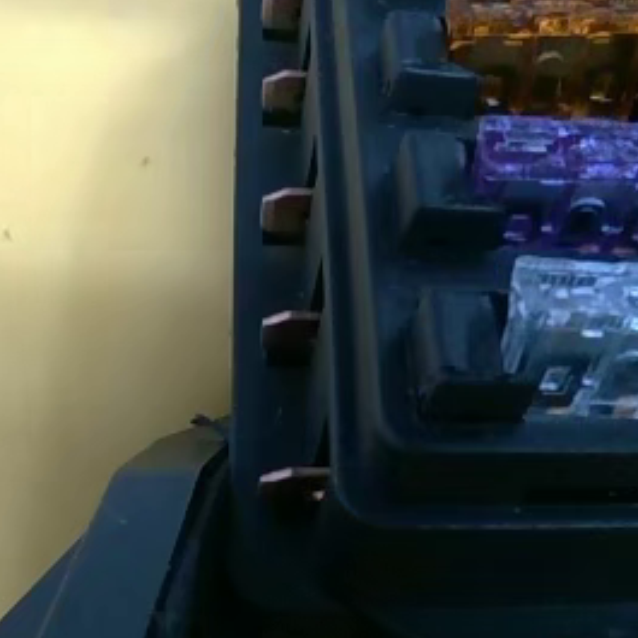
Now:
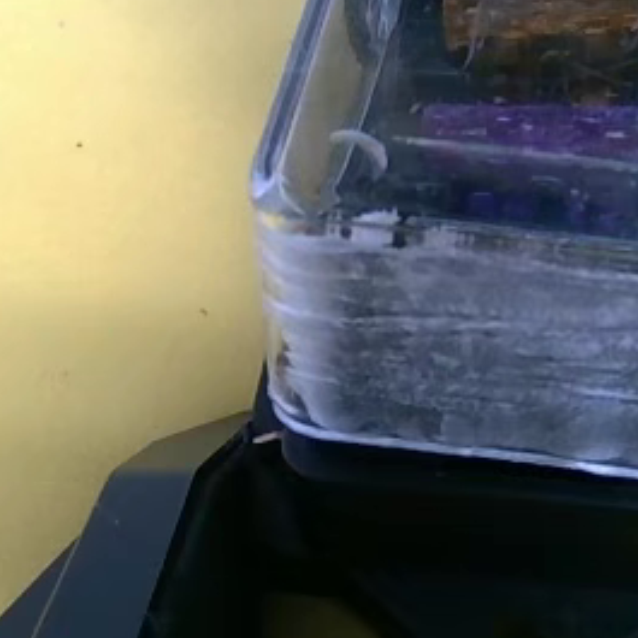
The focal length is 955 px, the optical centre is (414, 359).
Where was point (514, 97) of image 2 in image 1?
moved
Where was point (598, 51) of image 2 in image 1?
moved
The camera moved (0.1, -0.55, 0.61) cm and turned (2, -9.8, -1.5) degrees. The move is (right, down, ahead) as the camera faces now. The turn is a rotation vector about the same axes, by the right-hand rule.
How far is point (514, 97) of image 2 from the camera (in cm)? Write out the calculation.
Same point in image 1: it moved, so can't triangulate
Depth ≈ 7.3 cm
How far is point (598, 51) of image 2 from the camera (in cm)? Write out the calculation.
Same point in image 1: it moved, so can't triangulate
Depth ≈ 7.7 cm
